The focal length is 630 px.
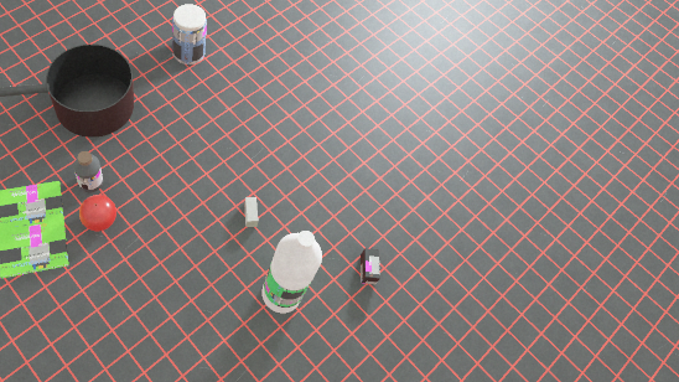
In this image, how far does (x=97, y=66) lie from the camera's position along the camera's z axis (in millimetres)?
1525

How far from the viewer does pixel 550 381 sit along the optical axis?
1459mm

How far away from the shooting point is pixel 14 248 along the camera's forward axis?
4.267 ft

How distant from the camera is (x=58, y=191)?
1380mm

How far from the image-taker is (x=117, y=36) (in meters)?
1.620

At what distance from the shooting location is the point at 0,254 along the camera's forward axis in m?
1.288

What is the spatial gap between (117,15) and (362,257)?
3.052 ft

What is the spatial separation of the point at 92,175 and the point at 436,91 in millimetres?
943

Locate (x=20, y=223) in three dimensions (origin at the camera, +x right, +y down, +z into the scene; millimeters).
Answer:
(-704, 75, 1327)

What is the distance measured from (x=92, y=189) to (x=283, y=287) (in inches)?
20.19

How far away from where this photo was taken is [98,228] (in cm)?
133.2

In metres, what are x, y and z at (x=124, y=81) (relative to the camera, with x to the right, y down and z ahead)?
(-0.547, -0.278, 1.542)

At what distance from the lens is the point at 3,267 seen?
127.8cm

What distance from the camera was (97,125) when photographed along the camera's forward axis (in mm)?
1431

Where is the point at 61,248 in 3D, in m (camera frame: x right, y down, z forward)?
(-0.606, 0.127, 1.325)

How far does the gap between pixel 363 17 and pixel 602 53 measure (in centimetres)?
71.8

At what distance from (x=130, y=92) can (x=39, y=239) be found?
1.305ft
